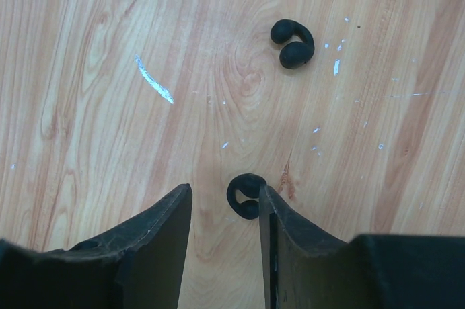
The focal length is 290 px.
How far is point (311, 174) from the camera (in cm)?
17.4
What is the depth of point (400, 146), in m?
0.172
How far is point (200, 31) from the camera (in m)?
0.166
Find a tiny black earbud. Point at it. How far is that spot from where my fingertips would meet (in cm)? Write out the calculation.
Where the fingertips would meet: at (221, 194), depth ≈ 14.9 cm
Tiny black earbud: at (296, 53), depth ≈ 15.4 cm
Forward = object depth − fingertip depth = 15.4 − 14.9 = 0.5 cm
Right of the fingertips ≈ 4.0 cm
Down from the fingertips ≈ -7.5 cm
Distance = √(forward² + right² + down²) = √(0.5² + 4.0² + (-7.5)²) = 8.5 cm
